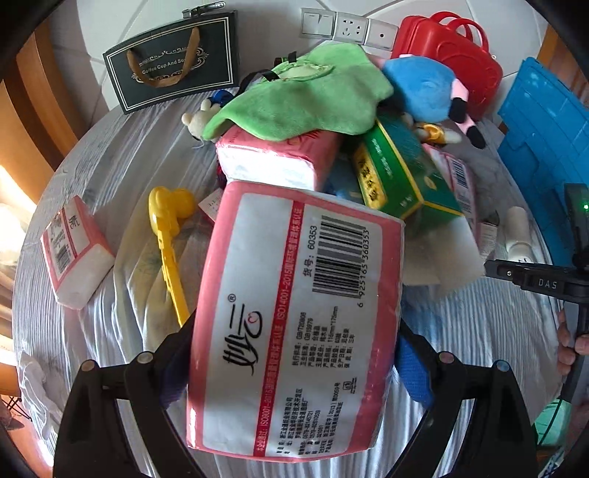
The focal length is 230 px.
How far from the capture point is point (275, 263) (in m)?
0.081

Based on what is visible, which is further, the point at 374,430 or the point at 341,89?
the point at 341,89

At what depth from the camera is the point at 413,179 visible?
14.0 cm

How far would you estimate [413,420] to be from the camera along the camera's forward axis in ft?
0.495

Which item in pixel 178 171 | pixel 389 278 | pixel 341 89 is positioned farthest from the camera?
pixel 178 171

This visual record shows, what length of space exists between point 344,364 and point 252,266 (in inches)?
2.00

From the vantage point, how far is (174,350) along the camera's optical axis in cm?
7.0

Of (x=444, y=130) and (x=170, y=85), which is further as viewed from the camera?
(x=170, y=85)

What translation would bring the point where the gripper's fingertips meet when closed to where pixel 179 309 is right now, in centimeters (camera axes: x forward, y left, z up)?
(2.4, 8.7, -1.4)

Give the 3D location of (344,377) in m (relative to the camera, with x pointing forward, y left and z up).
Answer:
(0.075, -0.020, -0.050)

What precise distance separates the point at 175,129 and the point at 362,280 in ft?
1.232

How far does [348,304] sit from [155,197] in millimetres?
204

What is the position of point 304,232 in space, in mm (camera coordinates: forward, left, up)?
(86, -5, 5)

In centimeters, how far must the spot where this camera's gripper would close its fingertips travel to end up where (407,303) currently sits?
14.3

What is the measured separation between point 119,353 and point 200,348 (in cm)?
17.8

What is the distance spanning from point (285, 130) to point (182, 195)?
0.440 feet

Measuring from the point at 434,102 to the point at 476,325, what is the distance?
10.51 inches

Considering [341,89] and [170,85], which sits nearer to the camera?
[341,89]

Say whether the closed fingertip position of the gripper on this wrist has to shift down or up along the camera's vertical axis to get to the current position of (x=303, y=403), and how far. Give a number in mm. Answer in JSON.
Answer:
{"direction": "down", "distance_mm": 24}

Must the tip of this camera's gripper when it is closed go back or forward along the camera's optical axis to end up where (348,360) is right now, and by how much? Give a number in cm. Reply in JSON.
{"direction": "back", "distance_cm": 5.4}

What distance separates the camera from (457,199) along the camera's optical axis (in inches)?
6.74

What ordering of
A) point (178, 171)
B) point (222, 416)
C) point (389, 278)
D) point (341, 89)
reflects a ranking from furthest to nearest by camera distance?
point (178, 171) > point (341, 89) > point (389, 278) > point (222, 416)

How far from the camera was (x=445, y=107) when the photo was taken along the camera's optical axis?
179 millimetres

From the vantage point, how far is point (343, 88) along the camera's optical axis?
16.4 cm

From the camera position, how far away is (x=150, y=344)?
15.4 centimetres

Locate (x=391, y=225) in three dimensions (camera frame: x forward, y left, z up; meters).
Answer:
(0.094, -0.044, 0.009)

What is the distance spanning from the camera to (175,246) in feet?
0.692
